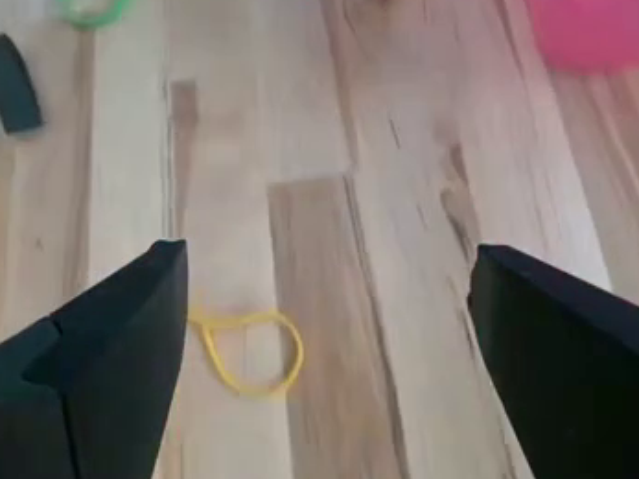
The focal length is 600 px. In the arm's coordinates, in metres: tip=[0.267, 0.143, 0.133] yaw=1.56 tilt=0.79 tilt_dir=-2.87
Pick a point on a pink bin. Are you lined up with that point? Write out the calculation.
Pink bin: pixel (634, 6)
Spot straight below the gripper: (403, 342)
Error right in the image ~ 0.091 m
Error up in the image ~ 0.103 m
Image right, in the arm's axes = (cos(yaw), sin(yaw)) = (cos(1.56), sin(1.56)) = (0.011, 1.000)
Image up, in the arm's axes = (-sin(yaw), cos(yaw)) = (-1.000, 0.011)
Move = error right * image right + error up * image up = 0.091 * (0.011, 1.000) + 0.103 * (-1.000, 0.011) = (-0.102, 0.092) m
Goal = tip + move = (0.267, 0.143) + (-0.102, 0.092) = (0.165, 0.235) m
Distance to move = sqrt((-0.102)**2 + 0.092**2) = 0.137 m
Lined up (within 0.02 m)? 0.137 >= 0.02, so no
